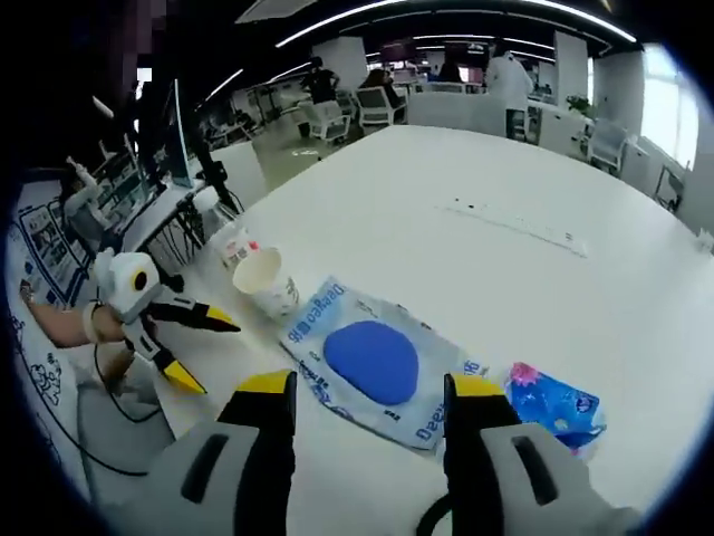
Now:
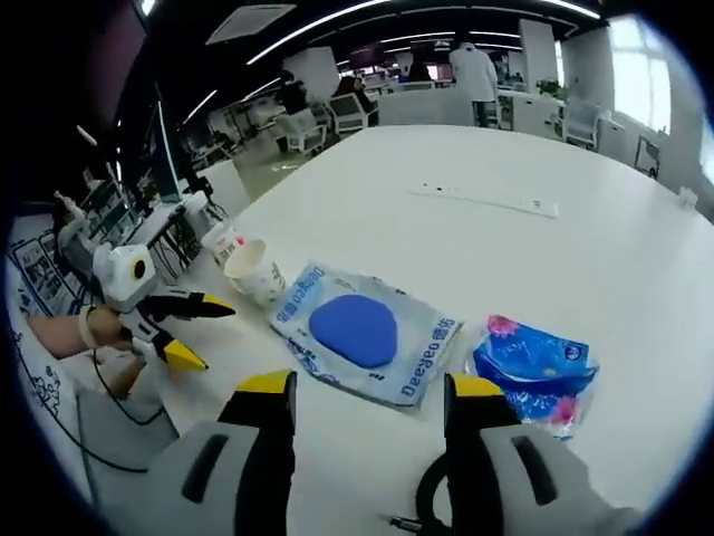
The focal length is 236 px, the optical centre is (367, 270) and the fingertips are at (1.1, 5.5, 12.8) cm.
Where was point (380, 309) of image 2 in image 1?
[401, 342]
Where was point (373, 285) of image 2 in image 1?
[397, 314]
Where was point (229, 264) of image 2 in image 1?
[238, 271]
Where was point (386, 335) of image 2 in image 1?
[405, 371]
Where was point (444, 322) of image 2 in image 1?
[468, 365]
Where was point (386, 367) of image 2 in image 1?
[403, 406]
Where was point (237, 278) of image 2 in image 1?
[247, 293]
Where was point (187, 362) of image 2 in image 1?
[188, 387]
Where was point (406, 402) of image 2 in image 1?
[421, 446]
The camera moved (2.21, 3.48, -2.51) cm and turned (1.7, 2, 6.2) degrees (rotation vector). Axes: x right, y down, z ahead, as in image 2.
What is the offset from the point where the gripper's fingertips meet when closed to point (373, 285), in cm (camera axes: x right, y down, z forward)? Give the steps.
In image 1: (397, 314)
Lens distortion: small
Corrected for the turn = (397, 314) rotated by (-1.7, -2, -6.2) degrees = (394, 318)
Shift in y = 318 − 285 = 33 px
Pixels from centre = 318 − 270 = 48 px
Depth = (focal length × move down − pixels from centre × move ahead) ÷ shift = (236 × 3.48 − 48 × (-2.51)) ÷ 33 = (821.28 − (-120.48)) ÷ 33 = 941.76 ÷ 33 = 28.5 cm
Right of the camera ≈ 0.6 cm
Down from the camera ≈ 1.7 cm
Offset = (right, down, depth) − fingertips = (0.6, 1.7, 28.5) − (1.1, 5.5, 12.8) = (-0.5, -3.8, 15.7) cm
If I closed now, would that point be between the fingertips? no
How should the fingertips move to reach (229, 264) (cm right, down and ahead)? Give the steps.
In image 1: (238, 271)
Lens distortion: too large to triangulate
Depth by eye ≈ 27.6 cm
Right of the camera ≈ -18.5 cm
Down from the camera ≈ -0.9 cm
Offset = (right, down, depth) − fingertips = (-18.5, -0.9, 27.6) − (1.1, 5.5, 12.8) = (-19.6, -6.4, 14.8) cm
If I closed now, would that point be between the fingertips? no
